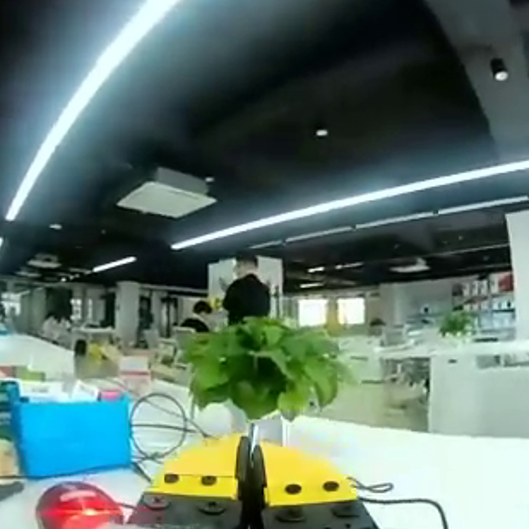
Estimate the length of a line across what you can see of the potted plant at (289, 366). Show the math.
Actual span: about 33.1 cm
Endpoints: (189, 371), (345, 364)
Apparent span = sqrt((345 - 189)^2 + (371 - 364)^2) = 156 px
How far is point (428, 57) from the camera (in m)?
1.998
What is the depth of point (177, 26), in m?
1.844
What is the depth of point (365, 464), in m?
0.641
